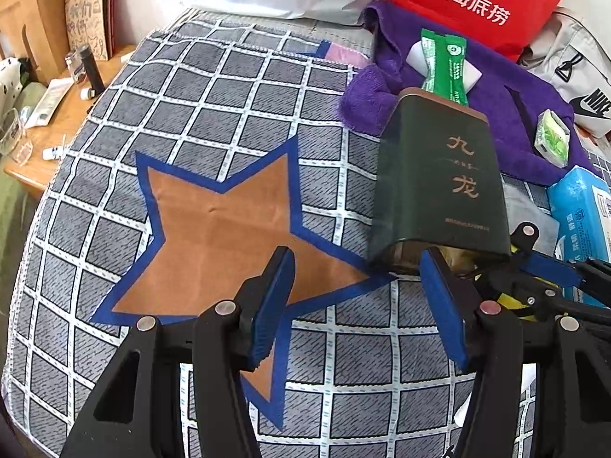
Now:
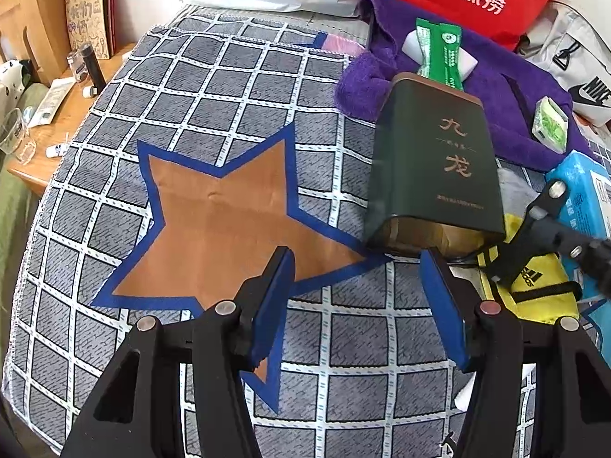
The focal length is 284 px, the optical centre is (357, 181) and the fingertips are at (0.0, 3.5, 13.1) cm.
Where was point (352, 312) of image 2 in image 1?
[356, 331]
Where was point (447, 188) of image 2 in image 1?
[454, 209]
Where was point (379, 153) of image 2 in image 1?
[383, 168]
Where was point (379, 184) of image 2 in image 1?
[384, 201]
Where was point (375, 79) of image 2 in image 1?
[380, 93]
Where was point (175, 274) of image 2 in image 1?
[176, 291]
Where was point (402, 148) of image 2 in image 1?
[410, 168]
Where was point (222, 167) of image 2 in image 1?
[224, 182]
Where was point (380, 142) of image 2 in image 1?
[384, 157]
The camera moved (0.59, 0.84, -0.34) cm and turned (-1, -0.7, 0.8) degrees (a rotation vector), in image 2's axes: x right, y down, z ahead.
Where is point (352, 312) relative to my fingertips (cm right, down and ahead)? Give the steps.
Same point in image 1: (356, 331)
Lens distortion: too large to triangulate
Depth by eye ≈ 16.2 cm
Right of the camera ≈ -0.3 cm
Down from the camera ≈ 8.1 cm
Offset = (right, down, depth) - fingertips = (-0.3, 8.1, 16.2) - (0.0, 3.5, 13.1) = (-0.3, 4.6, 3.1) cm
Between the fingers? no
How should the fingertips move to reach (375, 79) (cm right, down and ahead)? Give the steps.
Same point in image 1: (380, 93)
Lens distortion: small
Without the rotation = (380, 93) rotated by (1, 0.7, -0.8) degrees = (382, 87)
Shift in y = 87 - 79 = 8 px, too small to triangulate
Depth by eye ≈ 21.6 cm
Right of the camera ≈ 1.4 cm
Down from the camera ≈ -8.2 cm
Offset = (right, down, depth) - fingertips = (1.4, -8.2, 21.6) - (0.0, 3.5, 13.1) = (1.4, -11.7, 8.5) cm
Between the fingers? no
